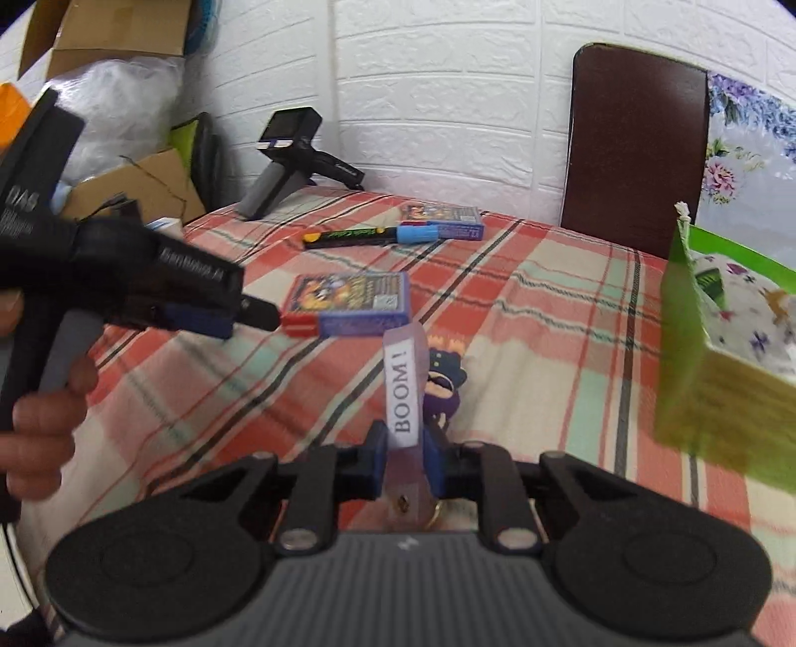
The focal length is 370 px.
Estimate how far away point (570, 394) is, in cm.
19.6
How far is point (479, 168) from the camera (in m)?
0.46
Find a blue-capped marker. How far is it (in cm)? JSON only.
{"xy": [407, 234], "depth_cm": 35.2}
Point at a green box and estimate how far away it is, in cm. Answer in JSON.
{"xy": [722, 409], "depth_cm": 13.1}
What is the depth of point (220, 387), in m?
0.21
